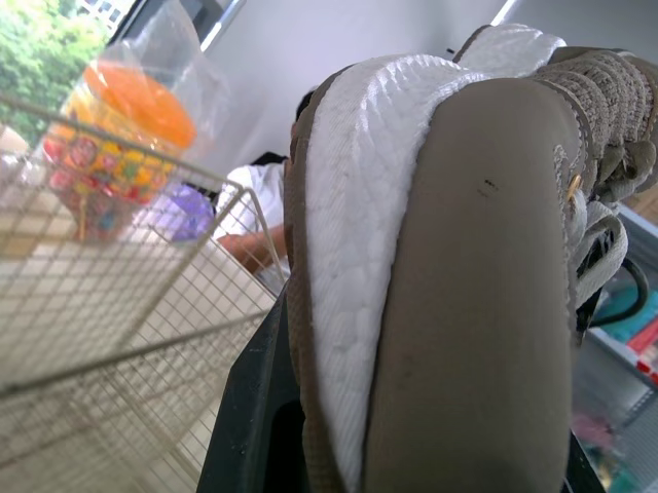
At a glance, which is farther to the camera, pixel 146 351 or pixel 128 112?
pixel 128 112

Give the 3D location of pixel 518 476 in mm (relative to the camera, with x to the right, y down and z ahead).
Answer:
(23, 27, 48)

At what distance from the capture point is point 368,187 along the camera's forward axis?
62mm

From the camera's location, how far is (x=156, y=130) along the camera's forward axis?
18.20 inches

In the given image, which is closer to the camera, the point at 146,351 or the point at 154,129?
the point at 146,351

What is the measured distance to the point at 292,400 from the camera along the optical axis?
0.215 feet

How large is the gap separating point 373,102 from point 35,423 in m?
0.155

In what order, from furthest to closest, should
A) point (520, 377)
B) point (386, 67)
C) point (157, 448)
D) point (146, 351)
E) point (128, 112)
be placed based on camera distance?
1. point (128, 112)
2. point (157, 448)
3. point (146, 351)
4. point (386, 67)
5. point (520, 377)

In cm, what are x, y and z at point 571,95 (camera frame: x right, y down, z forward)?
(5.3, -3.3, 8.9)

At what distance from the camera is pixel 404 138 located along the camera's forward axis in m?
0.065

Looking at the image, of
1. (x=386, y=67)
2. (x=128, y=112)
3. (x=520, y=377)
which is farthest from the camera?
(x=128, y=112)

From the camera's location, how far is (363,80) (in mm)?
68

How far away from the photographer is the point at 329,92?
67 millimetres

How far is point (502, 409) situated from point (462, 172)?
33 millimetres

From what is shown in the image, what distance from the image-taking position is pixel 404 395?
2.23 inches

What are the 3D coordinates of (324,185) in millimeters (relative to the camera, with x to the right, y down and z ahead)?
(-1, -9, 62)

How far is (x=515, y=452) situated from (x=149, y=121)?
49.7 centimetres

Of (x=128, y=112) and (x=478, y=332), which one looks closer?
(x=478, y=332)

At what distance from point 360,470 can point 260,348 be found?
0.99 inches

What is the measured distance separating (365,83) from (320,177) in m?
0.019

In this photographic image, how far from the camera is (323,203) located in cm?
6.1

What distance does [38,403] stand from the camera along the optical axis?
0.133 m
